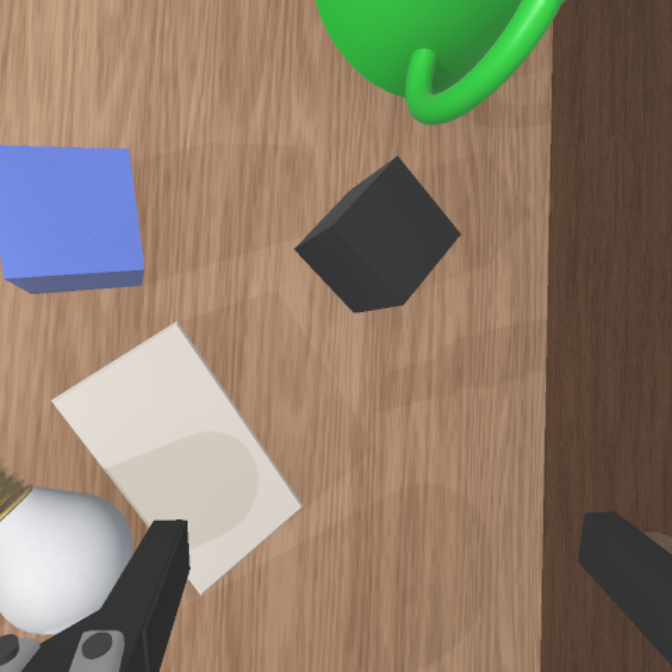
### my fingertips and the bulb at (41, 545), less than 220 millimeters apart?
Yes

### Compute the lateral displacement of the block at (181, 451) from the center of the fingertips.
Left 58 millimeters

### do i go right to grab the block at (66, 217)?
No

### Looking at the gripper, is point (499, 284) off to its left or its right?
Right

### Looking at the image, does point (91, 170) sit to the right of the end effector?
No

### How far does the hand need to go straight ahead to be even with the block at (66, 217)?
Approximately 27 millimeters

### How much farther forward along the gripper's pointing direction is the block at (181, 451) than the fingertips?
Approximately 32 millimeters

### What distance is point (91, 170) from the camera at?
Approximately 123 millimeters

